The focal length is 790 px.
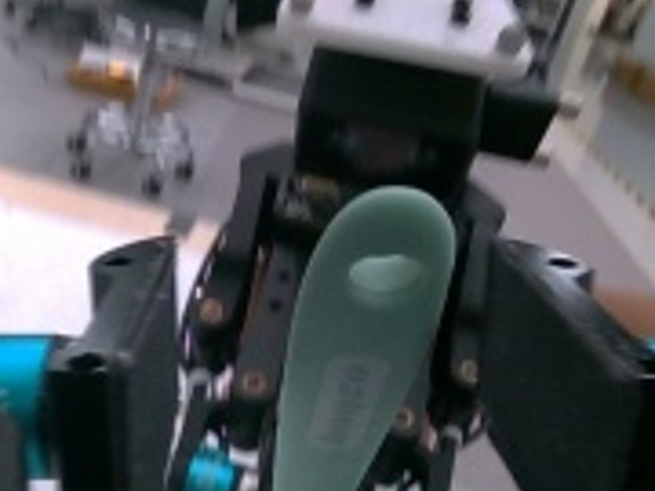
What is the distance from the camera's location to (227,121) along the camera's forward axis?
3.106m

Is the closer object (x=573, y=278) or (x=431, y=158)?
(x=573, y=278)

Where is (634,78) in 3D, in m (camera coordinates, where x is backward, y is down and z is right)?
(-5.027, -1.019, 1.861)

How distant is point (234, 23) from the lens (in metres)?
3.730

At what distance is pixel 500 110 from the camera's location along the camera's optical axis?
189 mm

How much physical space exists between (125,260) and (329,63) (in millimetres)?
90

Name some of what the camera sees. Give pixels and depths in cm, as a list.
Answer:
- toothbrush [354,376]: 12.8 cm

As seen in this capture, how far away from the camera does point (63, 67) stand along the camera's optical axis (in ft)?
10.316

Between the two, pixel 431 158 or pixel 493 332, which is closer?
pixel 493 332

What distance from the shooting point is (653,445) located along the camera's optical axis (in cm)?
7.2

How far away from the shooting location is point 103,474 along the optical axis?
76 mm

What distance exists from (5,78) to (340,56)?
2.970 meters

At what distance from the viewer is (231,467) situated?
15.7 centimetres

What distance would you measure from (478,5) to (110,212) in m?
0.464

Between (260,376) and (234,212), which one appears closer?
(260,376)

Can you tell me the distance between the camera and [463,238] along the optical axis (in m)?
0.210

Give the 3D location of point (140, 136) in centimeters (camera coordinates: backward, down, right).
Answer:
(-252.2, -35.3, -60.9)

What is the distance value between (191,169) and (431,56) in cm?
238.9
